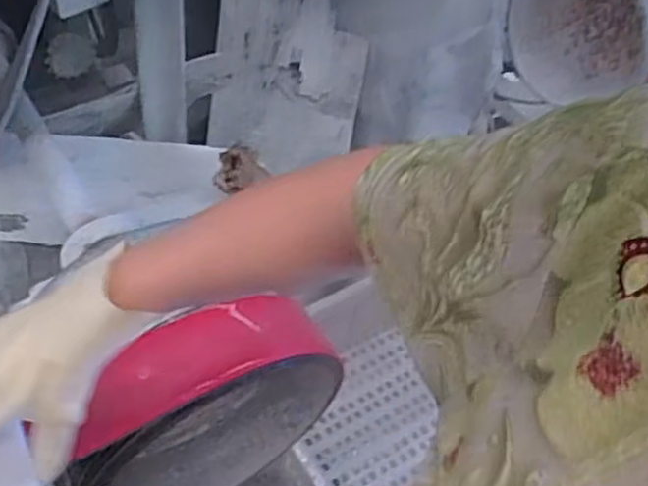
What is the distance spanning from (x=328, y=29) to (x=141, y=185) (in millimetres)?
600

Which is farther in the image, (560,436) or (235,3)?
(235,3)

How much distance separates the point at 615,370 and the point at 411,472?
0.988 m

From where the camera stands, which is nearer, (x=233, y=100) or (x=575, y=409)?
(x=575, y=409)

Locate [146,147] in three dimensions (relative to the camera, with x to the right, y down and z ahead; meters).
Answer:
(-0.267, -0.142, 1.019)

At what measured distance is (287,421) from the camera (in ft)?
2.544

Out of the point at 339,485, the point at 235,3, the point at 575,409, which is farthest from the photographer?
the point at 235,3

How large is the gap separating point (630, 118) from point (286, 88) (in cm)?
125.8

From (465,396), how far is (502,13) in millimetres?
1185

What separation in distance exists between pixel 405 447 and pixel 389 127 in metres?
0.628

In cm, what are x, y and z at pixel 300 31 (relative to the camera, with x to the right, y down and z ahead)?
(-5.2, -41.9, 139.4)

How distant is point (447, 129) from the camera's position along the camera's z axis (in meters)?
1.344

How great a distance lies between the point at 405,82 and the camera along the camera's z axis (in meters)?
1.353

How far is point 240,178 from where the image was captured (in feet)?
2.967

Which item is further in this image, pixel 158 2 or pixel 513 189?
pixel 158 2

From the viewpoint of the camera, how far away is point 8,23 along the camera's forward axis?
3.090ft

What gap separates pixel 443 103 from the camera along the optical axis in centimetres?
132.3

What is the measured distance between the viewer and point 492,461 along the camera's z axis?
0.754ft

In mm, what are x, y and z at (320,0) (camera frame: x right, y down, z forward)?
(-13, -470, 1367)

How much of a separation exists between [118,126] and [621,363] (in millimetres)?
961

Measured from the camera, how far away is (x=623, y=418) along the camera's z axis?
7.97 inches

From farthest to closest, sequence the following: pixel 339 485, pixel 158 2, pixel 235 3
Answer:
pixel 235 3, pixel 339 485, pixel 158 2

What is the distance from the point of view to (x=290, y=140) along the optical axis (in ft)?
4.927
